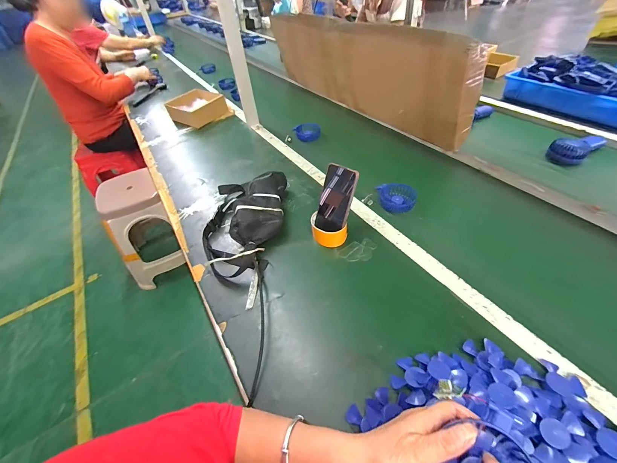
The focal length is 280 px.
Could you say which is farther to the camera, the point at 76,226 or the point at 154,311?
the point at 76,226

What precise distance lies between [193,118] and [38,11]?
86.6cm

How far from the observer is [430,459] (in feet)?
0.837

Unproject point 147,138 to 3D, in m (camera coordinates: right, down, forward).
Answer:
(-0.638, -0.368, 1.105)

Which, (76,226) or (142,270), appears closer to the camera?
(142,270)

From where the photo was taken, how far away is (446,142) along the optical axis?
2.662 ft

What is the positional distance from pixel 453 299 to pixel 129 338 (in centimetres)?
136.4

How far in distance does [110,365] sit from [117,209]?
0.661 metres

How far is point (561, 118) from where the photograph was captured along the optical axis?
0.909 m

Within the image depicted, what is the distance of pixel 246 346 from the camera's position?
0.494m

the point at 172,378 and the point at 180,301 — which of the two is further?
the point at 180,301

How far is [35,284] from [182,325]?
0.894 metres

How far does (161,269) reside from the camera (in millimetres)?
1381

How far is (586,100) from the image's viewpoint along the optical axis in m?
0.840

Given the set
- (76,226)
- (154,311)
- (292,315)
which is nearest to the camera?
(292,315)

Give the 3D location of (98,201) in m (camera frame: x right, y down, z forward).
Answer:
(-0.919, -0.130, 1.222)

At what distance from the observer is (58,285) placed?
1.553 m

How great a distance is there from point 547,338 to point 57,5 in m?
2.336

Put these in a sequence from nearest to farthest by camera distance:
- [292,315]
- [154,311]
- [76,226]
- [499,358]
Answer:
1. [499,358]
2. [292,315]
3. [154,311]
4. [76,226]

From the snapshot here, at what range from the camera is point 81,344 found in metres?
1.244

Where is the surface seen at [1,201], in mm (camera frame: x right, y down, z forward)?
(-2169, -214, 1969)

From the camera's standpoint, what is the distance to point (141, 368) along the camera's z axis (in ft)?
3.819

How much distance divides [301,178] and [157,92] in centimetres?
113.9
